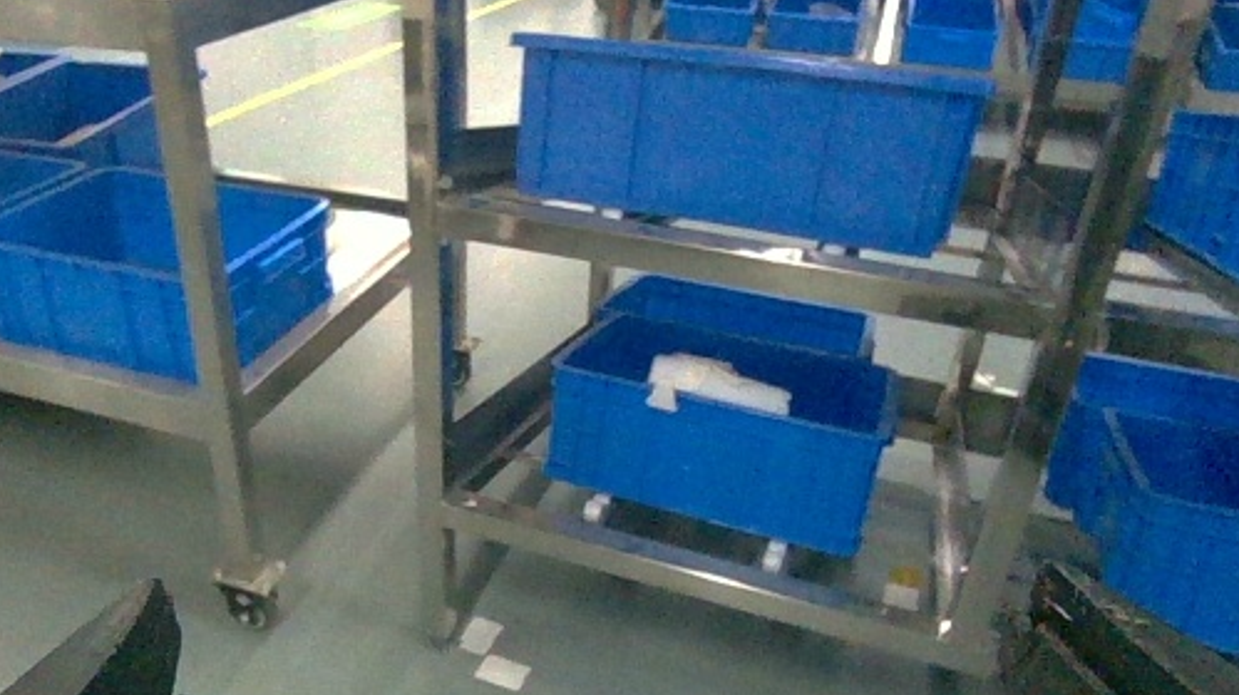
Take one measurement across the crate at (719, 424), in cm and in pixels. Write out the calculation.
Real size ~ 41.1 cm
Endpoints: (555, 382), (877, 464)
Apparent size = sqrt((877 - 555)**2 + (464 - 382)**2) = 332 px
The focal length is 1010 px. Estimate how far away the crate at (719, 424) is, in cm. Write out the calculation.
Depth = focal length * real size / apparent size = 1010 * 41.1 / 332 = 125.0 cm
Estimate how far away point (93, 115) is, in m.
2.20
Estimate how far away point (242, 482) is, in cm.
135.6
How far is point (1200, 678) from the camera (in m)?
0.08
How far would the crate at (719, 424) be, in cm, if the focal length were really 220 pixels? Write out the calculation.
Depth = focal length * real size / apparent size = 220 * 41.1 / 332 = 27.2 cm
